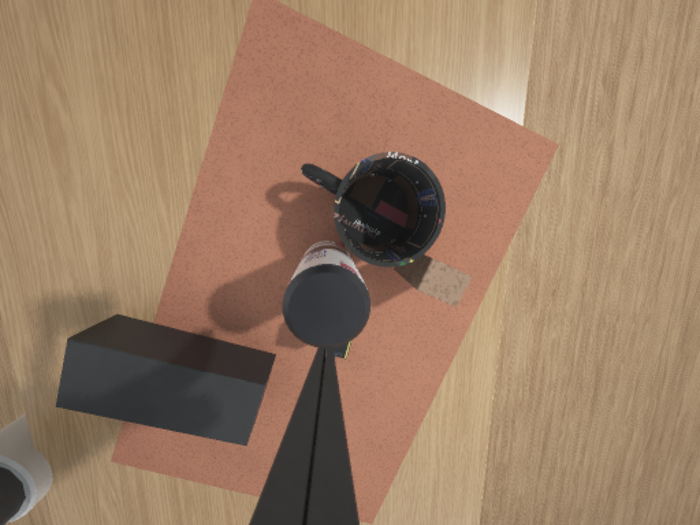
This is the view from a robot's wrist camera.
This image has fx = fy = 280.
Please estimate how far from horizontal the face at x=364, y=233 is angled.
Approximately 1°.

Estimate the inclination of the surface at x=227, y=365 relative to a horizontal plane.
Approximately 90°.

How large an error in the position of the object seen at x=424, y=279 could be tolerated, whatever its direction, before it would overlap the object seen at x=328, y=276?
Approximately 0.05 m.

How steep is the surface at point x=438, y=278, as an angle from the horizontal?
Approximately 0°.

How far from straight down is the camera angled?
Approximately 12°.

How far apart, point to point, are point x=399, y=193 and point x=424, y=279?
Approximately 0.10 m.

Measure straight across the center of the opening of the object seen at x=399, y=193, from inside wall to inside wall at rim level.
Approximately 0.08 m.

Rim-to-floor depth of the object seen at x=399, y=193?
Approximately 0.07 m.

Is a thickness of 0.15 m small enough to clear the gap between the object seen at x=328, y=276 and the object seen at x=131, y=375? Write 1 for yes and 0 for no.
0

